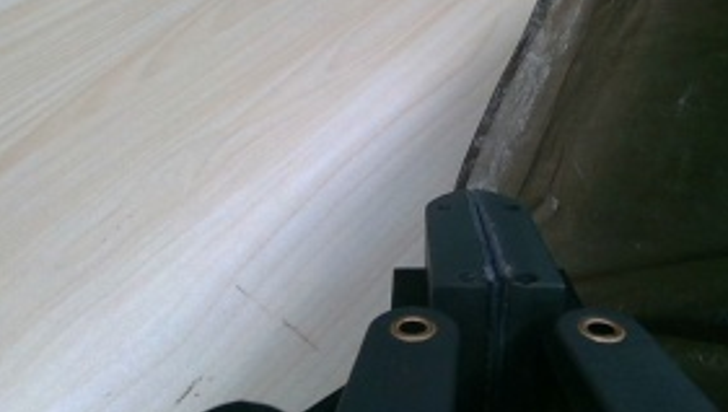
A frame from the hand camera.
proximity winner point (534, 371) vs point (11, 330)	Point (534, 371)
nearer item, point (11, 174) vs point (1, 353)	Point (1, 353)
point (154, 141)–point (11, 174) distance	6.3 cm
point (224, 211) depth from viewpoint	27.0 cm
